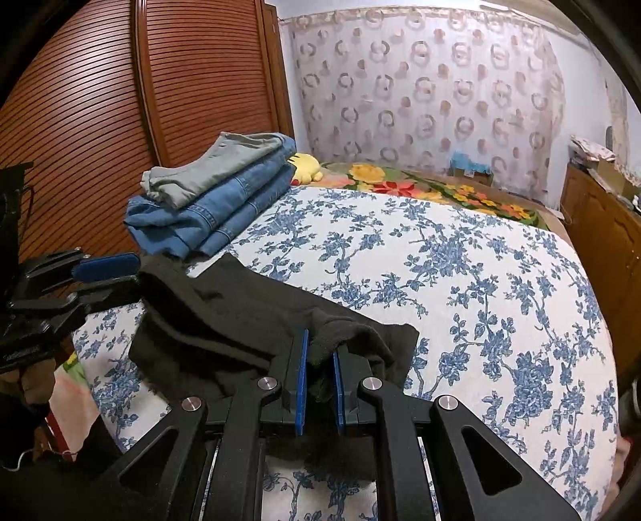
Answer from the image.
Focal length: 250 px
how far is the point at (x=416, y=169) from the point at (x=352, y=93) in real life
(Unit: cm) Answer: My estimate is 83.3 cm.
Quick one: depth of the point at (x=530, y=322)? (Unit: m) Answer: I'd say 0.170 m.
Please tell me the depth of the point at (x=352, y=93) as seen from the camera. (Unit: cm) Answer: That's 164.7 cm.
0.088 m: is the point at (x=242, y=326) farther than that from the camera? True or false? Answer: true
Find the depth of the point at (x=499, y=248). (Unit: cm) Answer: 25.6 cm or so.
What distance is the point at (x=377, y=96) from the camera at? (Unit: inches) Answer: It's about 62.0 in away.
